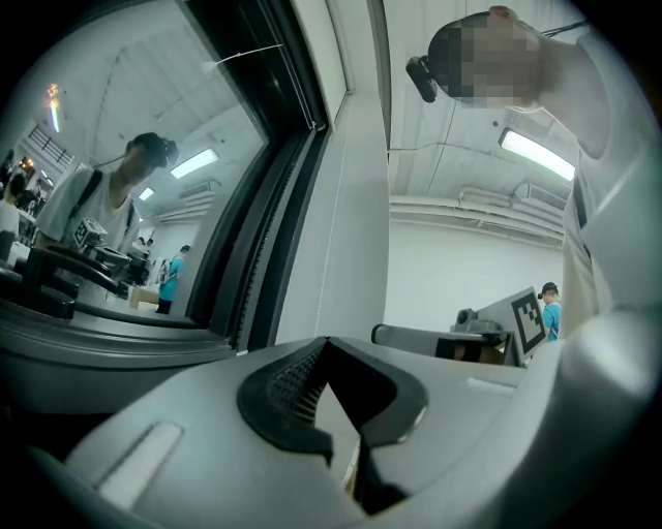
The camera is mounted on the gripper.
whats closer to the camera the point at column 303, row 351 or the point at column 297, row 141 the point at column 303, row 351
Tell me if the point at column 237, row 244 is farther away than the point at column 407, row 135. no
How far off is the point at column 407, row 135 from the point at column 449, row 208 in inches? 39.2 inches
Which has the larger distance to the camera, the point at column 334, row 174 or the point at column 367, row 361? the point at column 334, row 174
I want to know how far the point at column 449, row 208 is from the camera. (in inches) 61.7 inches
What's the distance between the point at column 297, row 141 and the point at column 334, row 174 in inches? 6.9 inches
